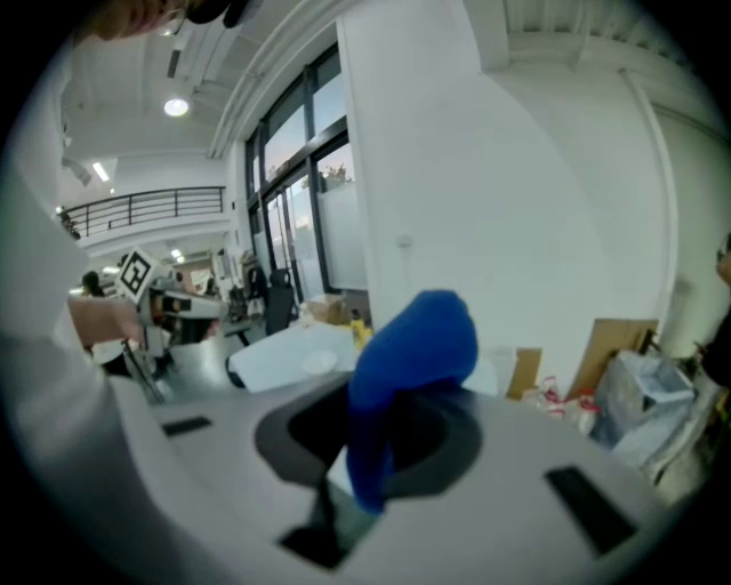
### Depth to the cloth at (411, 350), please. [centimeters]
6.8 cm.

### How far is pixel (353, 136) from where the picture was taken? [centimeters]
It's roughly 121.6 cm from the lens.

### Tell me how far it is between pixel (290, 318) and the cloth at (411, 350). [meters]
About 1.370 m.

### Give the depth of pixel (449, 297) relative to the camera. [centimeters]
It's about 7.8 cm away.

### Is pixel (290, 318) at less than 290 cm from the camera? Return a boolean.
True

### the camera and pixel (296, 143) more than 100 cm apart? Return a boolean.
True

